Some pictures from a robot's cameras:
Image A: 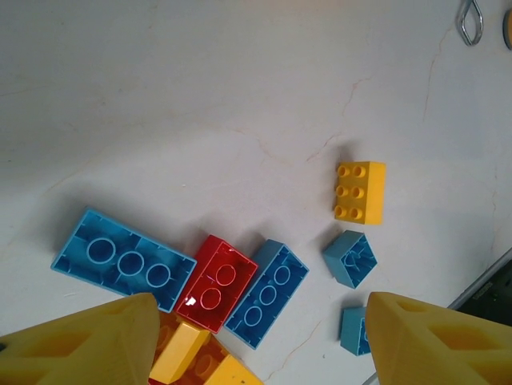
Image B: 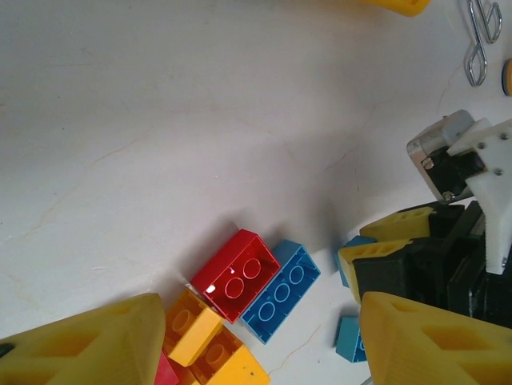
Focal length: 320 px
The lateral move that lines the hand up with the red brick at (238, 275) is 14 mm left.
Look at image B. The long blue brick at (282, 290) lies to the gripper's right.
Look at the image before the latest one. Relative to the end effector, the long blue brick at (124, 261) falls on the left.
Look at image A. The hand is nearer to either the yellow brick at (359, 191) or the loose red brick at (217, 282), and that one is the loose red brick.
